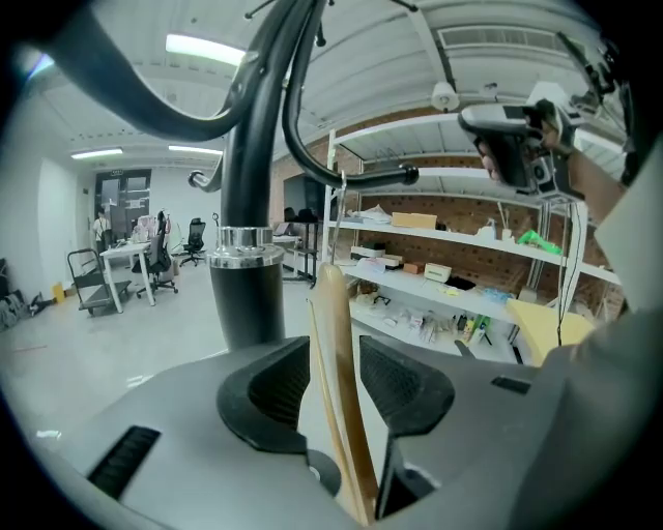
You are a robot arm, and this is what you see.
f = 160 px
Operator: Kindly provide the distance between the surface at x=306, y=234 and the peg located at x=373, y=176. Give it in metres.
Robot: 2.27
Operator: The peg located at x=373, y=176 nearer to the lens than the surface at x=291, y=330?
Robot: Yes.
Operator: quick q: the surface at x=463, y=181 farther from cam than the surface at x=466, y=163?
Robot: No.
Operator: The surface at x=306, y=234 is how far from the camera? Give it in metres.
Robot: 2.31
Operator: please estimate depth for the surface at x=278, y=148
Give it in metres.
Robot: 3.10
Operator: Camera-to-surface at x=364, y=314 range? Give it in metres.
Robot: 1.44
